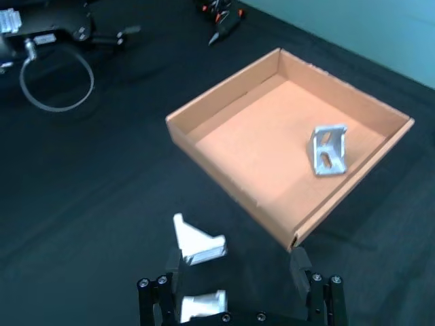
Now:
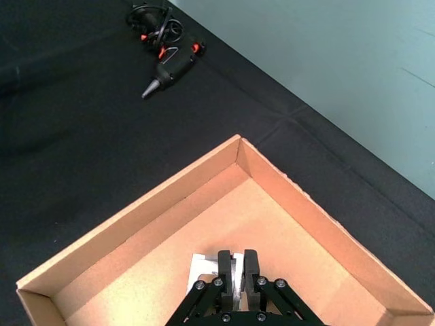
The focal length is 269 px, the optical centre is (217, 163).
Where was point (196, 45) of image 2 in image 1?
[240, 10]
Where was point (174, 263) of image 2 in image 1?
[245, 123]
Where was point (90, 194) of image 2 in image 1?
[187, 96]
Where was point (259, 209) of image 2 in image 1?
[295, 95]
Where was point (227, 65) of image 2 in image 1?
[263, 22]
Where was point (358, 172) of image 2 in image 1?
[363, 73]
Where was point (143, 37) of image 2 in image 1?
[204, 8]
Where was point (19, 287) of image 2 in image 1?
[168, 118]
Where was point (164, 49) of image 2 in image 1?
[219, 14]
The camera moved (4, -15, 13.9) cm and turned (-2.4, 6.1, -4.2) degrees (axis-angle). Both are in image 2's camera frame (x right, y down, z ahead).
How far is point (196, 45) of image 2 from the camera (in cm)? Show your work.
Match in image 1: (240, 10)
Lens distortion: small
With the camera's turn undone = (240, 10) rotated by (2.4, -6.1, 4.2) degrees = (223, -3)
Disparity in y = -3 - 45 = -48 px
Pixels from centre = -3 - 163 = -166 px
Depth = (focal length * move down - pixels from centre * move ahead) / disparity = (269 * (-15) - (-166) * 13.9) / (-48) = (-4035 - (-2307.4)) / (-48) = -1727.6 / (-48) = 36.0 cm
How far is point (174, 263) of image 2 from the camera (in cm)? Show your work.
Match in image 1: (245, 123)
Lens distortion: small
With the camera's turn undone = (245, 123) rotated by (2.4, -6.1, 4.2) degrees = (220, 113)
Disparity in y = 113 - 263 = -150 px
Pixels from centre = 113 - 163 = -50 px
Depth = (focal length * move down - pixels from centre * move ahead) / disparity = (269 * (-15) - (-50) * 13.9) / (-150) = (-4035 - (-695)) / (-150) = -3340 / (-150) = 22.3 cm
